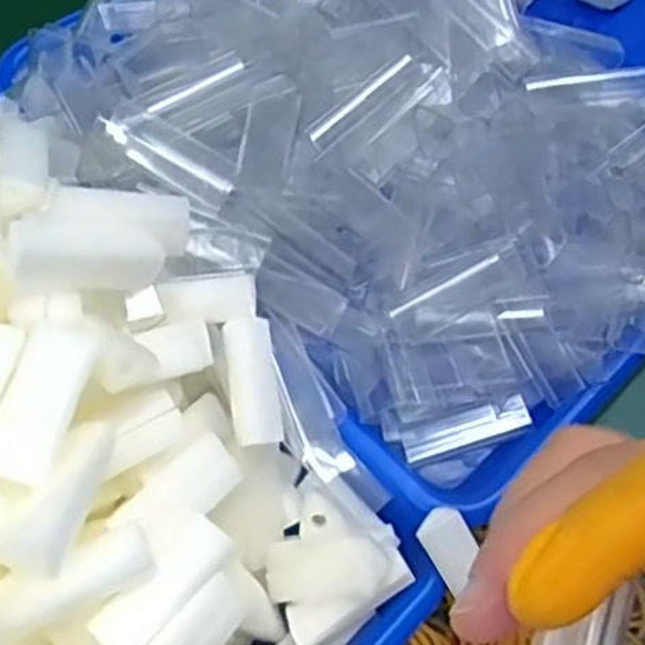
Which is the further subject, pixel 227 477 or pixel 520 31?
pixel 520 31

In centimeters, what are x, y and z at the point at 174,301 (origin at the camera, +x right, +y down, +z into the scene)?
(-5.3, -0.8, 30.4)

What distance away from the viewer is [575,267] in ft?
1.176

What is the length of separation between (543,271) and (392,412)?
8.9 centimetres

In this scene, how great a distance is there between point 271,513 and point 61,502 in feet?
0.321

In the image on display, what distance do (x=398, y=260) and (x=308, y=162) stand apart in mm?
55

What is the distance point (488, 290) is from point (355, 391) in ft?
0.231

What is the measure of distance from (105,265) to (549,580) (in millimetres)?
170

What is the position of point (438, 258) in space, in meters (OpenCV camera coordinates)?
(0.049, -0.027, 0.351)

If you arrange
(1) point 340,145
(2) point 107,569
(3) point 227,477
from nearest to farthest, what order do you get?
1. (2) point 107,569
2. (3) point 227,477
3. (1) point 340,145

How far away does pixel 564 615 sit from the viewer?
161mm

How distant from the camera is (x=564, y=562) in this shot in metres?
0.162

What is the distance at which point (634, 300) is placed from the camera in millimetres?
357

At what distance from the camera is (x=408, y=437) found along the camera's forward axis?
353mm

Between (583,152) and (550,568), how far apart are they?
0.881 ft

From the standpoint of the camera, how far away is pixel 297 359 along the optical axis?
333 mm

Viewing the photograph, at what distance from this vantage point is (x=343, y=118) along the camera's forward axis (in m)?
0.340

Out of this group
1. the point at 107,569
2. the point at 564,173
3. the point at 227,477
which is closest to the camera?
the point at 107,569

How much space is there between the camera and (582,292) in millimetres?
357

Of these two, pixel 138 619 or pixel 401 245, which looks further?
pixel 401 245

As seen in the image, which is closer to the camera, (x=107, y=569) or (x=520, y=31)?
(x=107, y=569)

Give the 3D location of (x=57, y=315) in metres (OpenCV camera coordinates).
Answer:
(-0.082, -0.002, 0.262)

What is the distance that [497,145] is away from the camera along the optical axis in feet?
1.182
